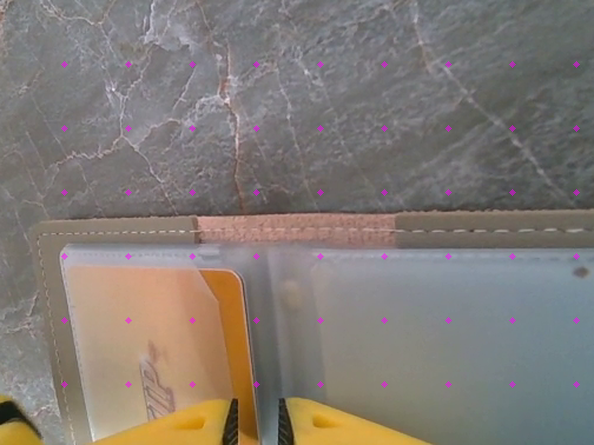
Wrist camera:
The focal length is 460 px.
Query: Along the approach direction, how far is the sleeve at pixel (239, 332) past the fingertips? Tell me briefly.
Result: Roughly 7 millimeters.
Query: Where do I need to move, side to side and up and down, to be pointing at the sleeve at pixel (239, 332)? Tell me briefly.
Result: The offset is 4 millimeters left and 16 millimeters up.
